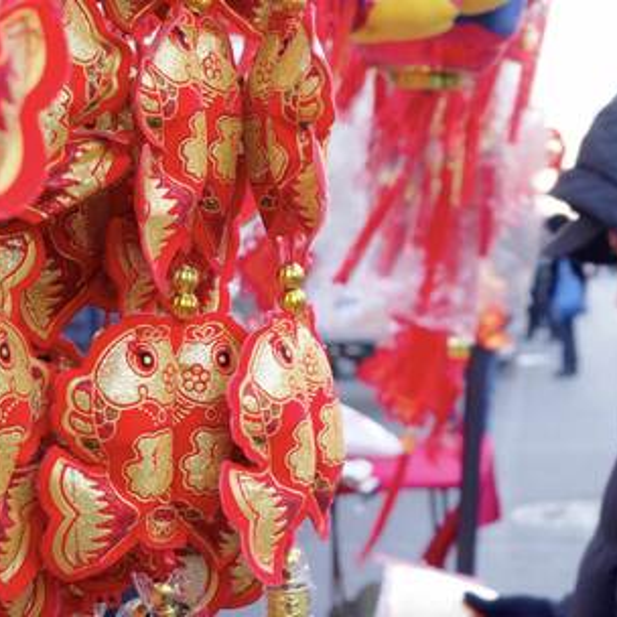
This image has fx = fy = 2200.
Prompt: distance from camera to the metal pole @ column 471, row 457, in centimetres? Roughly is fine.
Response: About 378 cm.

